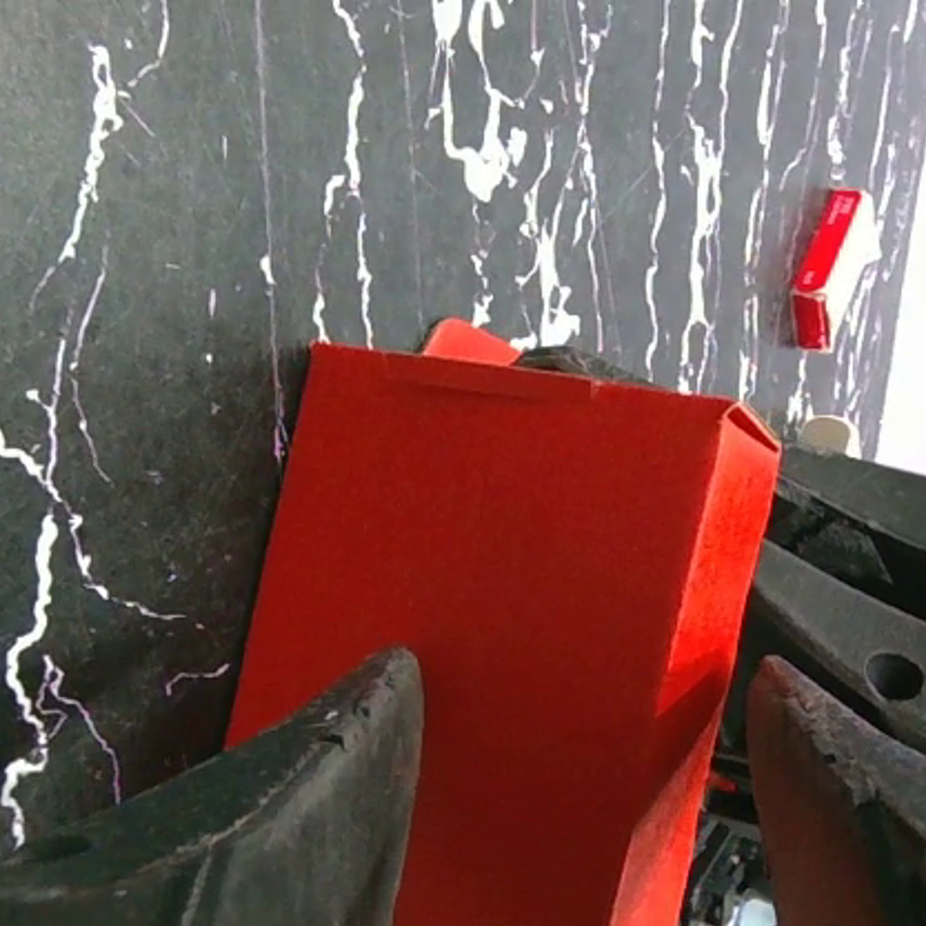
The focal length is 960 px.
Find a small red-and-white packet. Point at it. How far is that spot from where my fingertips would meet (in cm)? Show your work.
Where the fingertips would meet: pixel (580, 656), depth ~ 14.9 cm
Small red-and-white packet: pixel (844, 245), depth ~ 43.5 cm
Forward = object depth - fingertip depth = 43.5 - 14.9 = 28.6 cm
Right of the fingertips ~ 11.6 cm
Down from the fingertips ~ -15.3 cm
Distance = sqrt(forward**2 + right**2 + down**2) = sqrt(28.6**2 + 11.6**2 + (-15.3)**2) = 34.4 cm
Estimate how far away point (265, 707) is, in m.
0.164
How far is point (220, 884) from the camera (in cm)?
7.0
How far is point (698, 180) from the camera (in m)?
0.306
